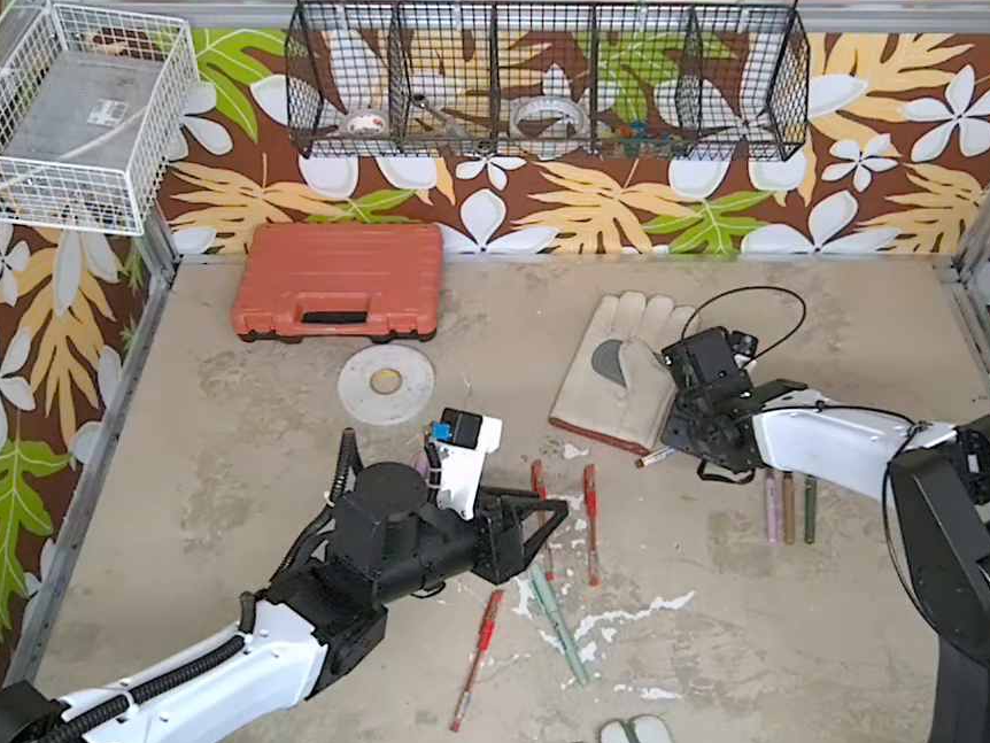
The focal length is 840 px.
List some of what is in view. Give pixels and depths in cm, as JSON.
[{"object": "red gel pen", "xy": [590, 500], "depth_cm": 97.8}, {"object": "red plastic tool case", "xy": [294, 281], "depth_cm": 112.9}, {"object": "white tape roll in basket", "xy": [548, 121], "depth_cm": 110.0}, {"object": "red gel pen", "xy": [497, 601], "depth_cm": 90.7}]
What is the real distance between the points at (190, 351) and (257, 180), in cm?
25.1
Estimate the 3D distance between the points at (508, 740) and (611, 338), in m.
0.51
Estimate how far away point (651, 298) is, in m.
1.16
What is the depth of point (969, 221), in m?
1.21
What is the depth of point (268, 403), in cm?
107.1
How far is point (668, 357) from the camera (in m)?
0.85
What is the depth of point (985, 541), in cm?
52.9
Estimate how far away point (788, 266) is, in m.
1.22
